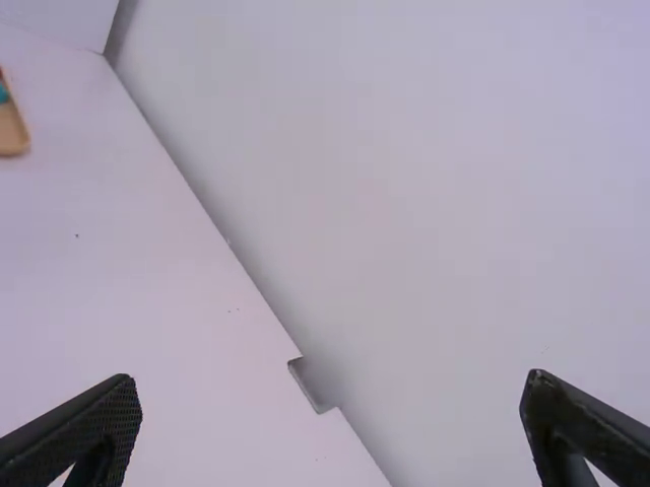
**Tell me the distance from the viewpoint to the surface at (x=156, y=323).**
372 millimetres

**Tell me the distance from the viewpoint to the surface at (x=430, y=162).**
383 millimetres

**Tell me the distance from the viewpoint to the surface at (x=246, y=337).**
425 millimetres

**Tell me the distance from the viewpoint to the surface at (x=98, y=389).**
82 millimetres

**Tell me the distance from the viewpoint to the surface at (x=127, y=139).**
589 millimetres

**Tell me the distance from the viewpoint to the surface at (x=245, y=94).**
548 millimetres

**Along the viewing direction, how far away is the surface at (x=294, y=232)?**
493 millimetres

